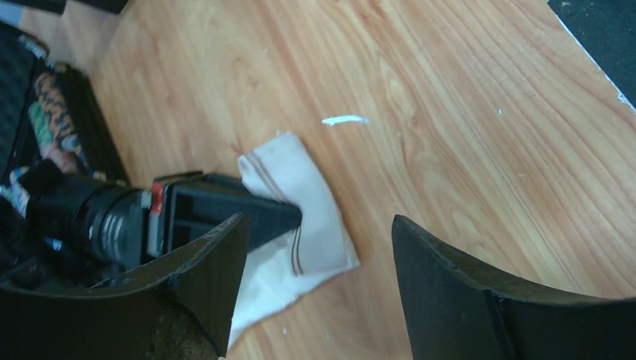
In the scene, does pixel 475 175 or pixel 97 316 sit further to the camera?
pixel 475 175

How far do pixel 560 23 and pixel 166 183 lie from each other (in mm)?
219

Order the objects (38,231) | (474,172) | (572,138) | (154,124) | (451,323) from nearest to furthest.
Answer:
(451,323), (572,138), (474,172), (38,231), (154,124)

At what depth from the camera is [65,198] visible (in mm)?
238

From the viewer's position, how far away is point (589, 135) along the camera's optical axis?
13.4 centimetres

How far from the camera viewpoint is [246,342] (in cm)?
26.9

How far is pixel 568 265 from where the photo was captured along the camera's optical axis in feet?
0.462

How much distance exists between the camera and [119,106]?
1.229 feet

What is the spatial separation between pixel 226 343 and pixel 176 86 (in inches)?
10.23

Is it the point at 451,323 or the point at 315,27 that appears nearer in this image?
the point at 451,323

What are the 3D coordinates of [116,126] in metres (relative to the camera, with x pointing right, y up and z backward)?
(-0.245, 0.067, -0.381)

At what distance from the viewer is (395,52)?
7.09 inches

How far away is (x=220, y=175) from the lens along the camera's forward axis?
0.244m

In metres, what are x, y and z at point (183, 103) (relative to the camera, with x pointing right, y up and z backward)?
(-0.131, 0.074, -0.300)

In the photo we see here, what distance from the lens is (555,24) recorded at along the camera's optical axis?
0.453 feet

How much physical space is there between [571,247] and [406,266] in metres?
0.076

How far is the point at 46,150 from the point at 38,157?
0.368 feet

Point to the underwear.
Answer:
(307, 195)
